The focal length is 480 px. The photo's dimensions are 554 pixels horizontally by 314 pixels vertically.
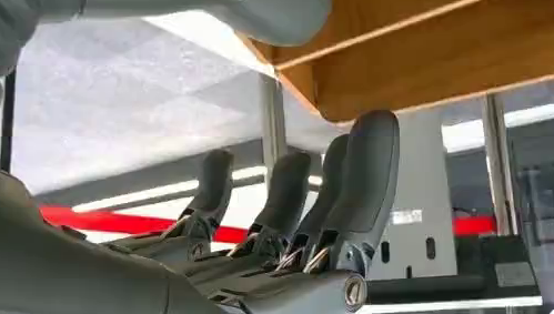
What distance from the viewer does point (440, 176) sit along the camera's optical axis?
1043mm

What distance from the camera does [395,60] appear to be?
7.37 inches

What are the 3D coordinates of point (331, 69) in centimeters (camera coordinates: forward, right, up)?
(20.1, 2.3, 3.7)

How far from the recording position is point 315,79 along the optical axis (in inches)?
8.05

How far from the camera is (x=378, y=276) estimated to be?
3.426ft

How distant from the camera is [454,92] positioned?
174 millimetres

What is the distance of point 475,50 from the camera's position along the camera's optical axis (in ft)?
0.563

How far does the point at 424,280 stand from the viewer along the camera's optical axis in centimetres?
99.3

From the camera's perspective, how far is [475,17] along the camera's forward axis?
0.173 meters

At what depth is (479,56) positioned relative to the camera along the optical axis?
171mm
